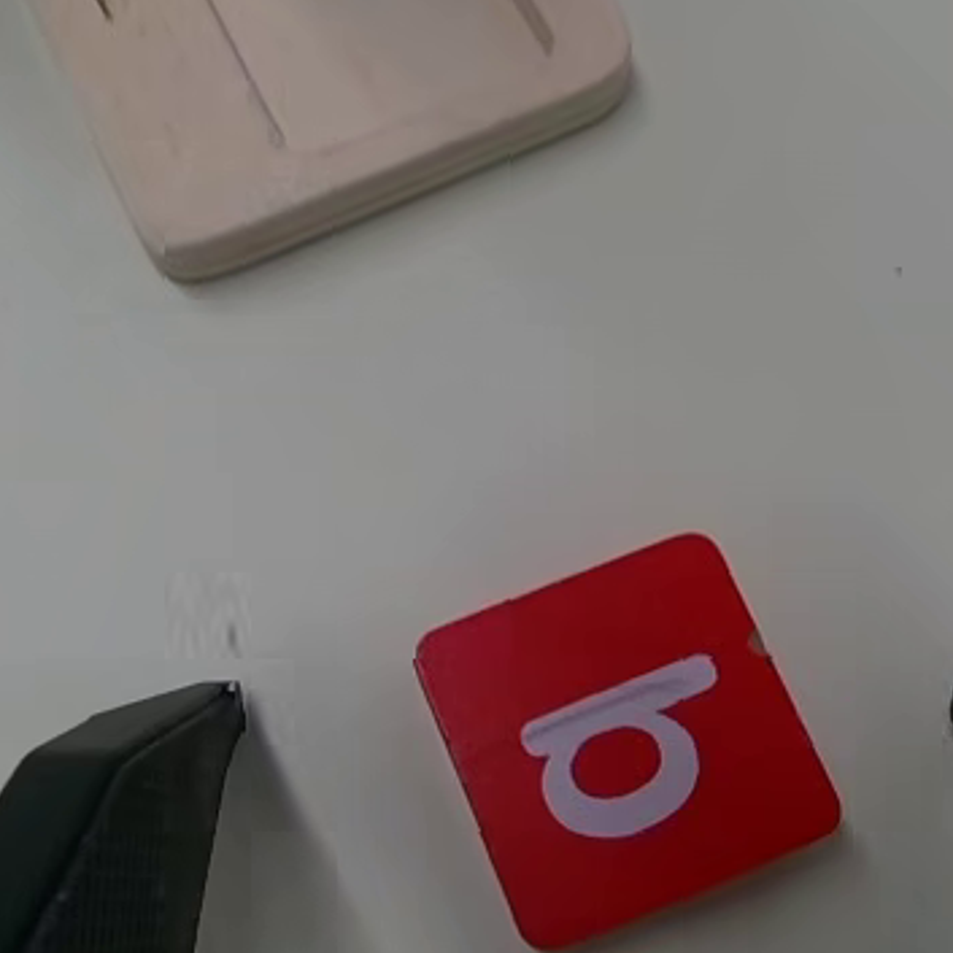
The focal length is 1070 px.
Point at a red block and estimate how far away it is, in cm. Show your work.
Pixel: (633, 757)
Endpoints: (565, 581), (690, 894)
Size in pixels = √((690 - 565)² + (894 - 581)²) = 337 px
Real size ≈ 2.9 cm
Distance = focal length · real size / size in pixels = 1070 · 2.9 / 337 = 9.2 cm
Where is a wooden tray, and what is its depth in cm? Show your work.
Pixel: (268, 103)
Endpoints: (93, 124), (581, 124)
Size in pixels = 581 - 93 = 488 px
Real size ≈ 5.6 cm
Distance = focal length · real size / size in pixels = 1070 · 5.6 / 488 = 12.3 cm
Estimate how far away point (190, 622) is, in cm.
10.8
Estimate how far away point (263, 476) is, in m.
0.114
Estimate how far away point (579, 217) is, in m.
0.123
